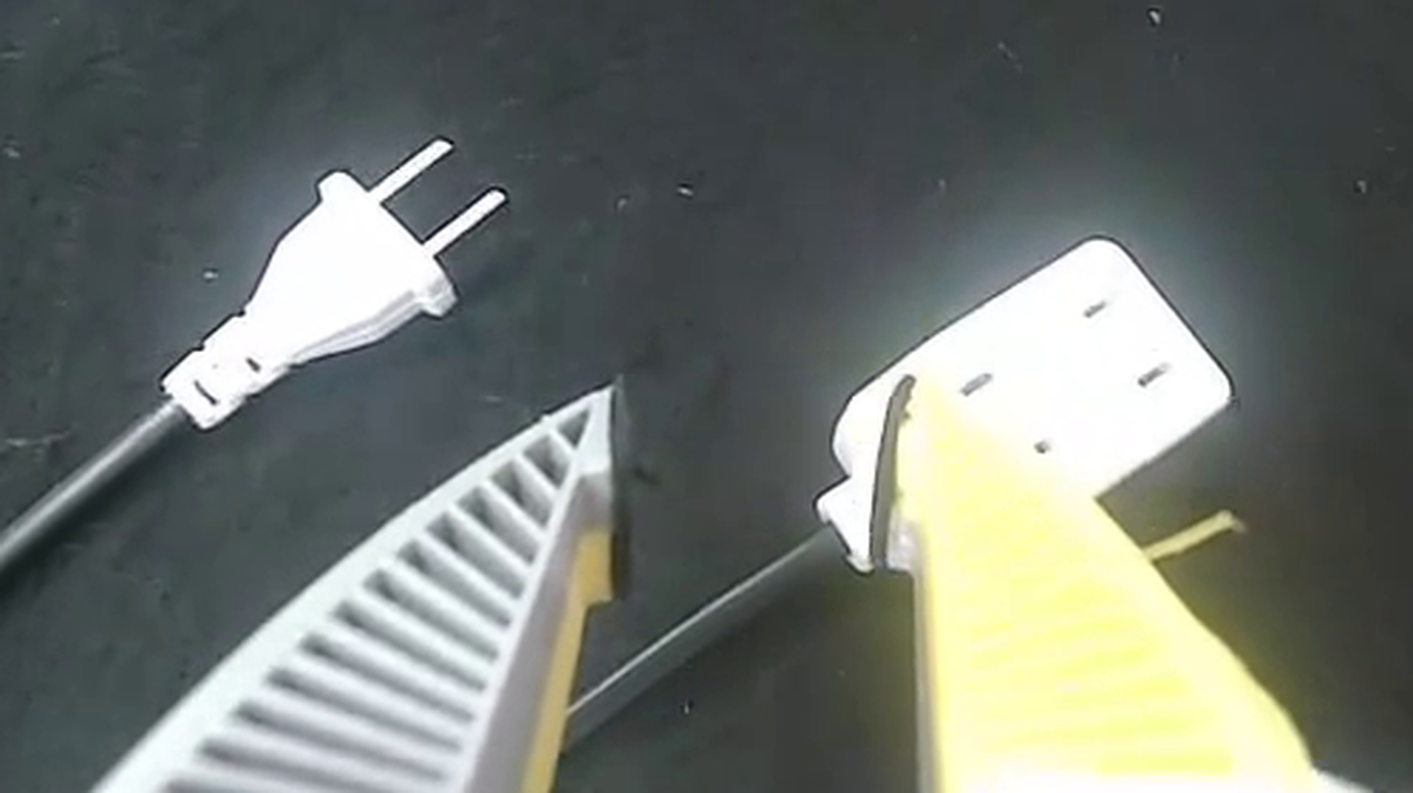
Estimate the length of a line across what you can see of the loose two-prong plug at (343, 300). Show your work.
Physical size ≈ 2.1 cm
Endpoints: (276, 247), (386, 335)
Apparent size = √((386 - 276)² + (335 - 247)²) = 141 px
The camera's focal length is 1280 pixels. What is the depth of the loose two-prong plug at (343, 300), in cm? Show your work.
Depth = focal length × physical size / apparent size = 1280 × 2.1 / 141 = 19.1 cm
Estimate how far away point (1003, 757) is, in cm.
8.1
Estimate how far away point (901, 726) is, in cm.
17.6
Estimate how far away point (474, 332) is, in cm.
19.6
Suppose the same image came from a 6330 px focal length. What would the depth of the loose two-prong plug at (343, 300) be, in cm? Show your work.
Depth = focal length × physical size / apparent size = 6330 × 2.1 / 141 = 94.3 cm
